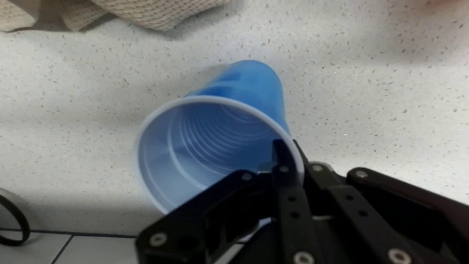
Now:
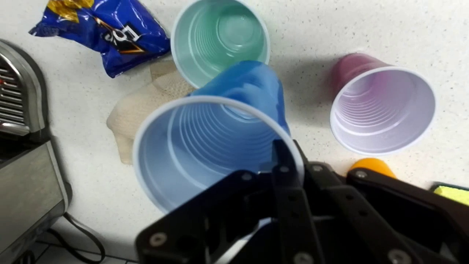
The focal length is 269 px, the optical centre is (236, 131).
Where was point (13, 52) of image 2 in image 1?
out of view
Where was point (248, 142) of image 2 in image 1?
moved
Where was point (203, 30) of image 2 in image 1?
out of view
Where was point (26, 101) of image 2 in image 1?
out of view
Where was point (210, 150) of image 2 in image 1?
moved
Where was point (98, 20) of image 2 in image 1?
out of view
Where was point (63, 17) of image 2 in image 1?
out of view
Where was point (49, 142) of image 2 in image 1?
out of view
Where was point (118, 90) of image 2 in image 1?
out of view
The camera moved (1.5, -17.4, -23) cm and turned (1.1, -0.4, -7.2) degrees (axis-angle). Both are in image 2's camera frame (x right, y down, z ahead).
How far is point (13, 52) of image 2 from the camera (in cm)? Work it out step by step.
Match in image 1: out of view, so can't triangulate
Depth ≈ 37.9 cm
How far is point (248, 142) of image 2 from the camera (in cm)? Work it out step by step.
Match in image 1: it moved, so can't triangulate
Depth ≈ 21.6 cm
